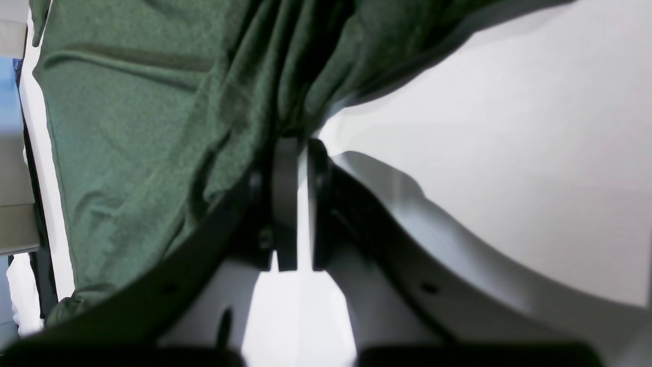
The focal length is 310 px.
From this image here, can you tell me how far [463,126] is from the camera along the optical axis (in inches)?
3.78

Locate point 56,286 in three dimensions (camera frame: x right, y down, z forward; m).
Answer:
(-0.490, 0.188, 0.544)

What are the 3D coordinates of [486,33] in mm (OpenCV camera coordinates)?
(46, -43, 90)

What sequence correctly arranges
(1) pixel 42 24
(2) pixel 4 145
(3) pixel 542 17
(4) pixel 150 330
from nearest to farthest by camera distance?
(4) pixel 150 330 → (3) pixel 542 17 → (1) pixel 42 24 → (2) pixel 4 145

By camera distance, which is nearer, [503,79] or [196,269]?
[196,269]

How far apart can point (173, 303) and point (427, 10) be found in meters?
0.099

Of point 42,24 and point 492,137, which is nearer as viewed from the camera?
point 492,137

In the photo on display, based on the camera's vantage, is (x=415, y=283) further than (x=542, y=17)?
No

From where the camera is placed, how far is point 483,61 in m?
0.091

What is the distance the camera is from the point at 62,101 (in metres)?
0.380

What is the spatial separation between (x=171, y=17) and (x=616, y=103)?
9.14 inches

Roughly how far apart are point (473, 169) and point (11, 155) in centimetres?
92.7

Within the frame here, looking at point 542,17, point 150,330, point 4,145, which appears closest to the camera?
point 150,330

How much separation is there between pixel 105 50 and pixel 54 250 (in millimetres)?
452

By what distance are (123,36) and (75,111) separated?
0.525 ft

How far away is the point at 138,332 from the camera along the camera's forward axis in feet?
0.155

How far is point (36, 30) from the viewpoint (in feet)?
1.615

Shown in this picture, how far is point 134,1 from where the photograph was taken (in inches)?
9.19

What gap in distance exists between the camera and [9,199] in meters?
0.611

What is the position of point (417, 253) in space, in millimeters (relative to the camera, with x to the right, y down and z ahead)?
(19, 15, 67)

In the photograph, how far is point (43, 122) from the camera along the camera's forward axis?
530 millimetres

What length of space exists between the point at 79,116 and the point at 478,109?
0.410 meters

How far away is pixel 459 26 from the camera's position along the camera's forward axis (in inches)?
3.65
